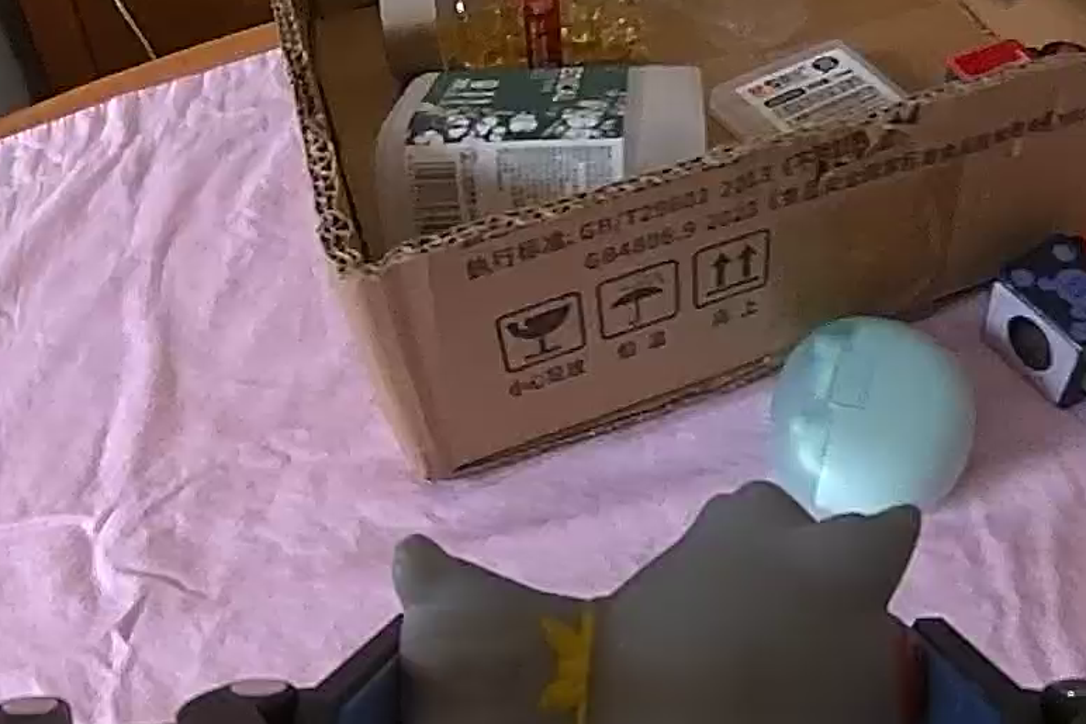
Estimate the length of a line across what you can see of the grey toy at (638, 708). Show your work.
Actual span ≈ 6.5 cm
Edge pixels: (400, 720), (917, 695)
Span in pixels = √((917 − 400)² + (720 − 695)²) = 518 px
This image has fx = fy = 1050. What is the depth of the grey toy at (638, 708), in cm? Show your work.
Distance = focal length × actual span / span in pixels = 1050 × 6.5 / 518 = 13.2 cm
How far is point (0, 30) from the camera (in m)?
0.74
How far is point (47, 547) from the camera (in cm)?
25.1
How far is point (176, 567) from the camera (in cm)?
24.8
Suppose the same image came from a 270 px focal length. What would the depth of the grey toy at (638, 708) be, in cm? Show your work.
Distance = focal length × actual span / span in pixels = 270 × 6.5 / 518 = 3.4 cm
